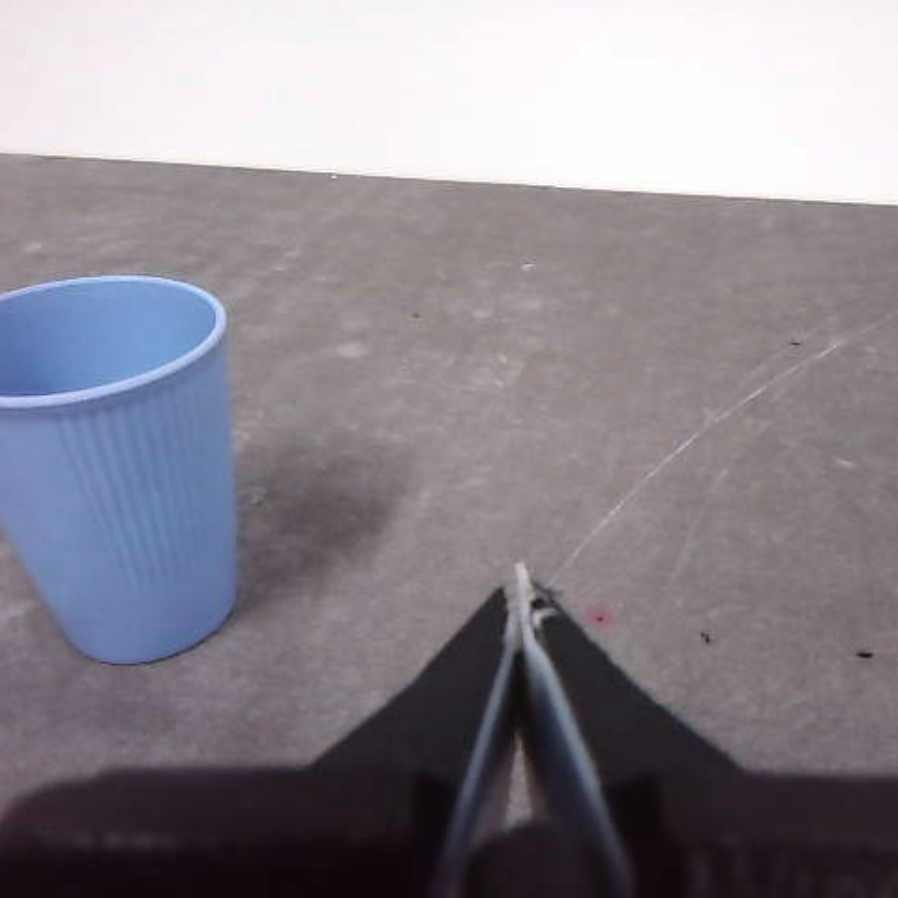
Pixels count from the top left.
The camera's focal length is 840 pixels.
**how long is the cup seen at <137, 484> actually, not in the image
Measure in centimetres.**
12.1

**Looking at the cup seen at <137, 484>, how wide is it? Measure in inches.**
2.9

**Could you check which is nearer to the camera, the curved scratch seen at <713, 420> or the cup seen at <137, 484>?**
cup

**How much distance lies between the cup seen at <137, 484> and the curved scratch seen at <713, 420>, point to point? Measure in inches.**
10.6

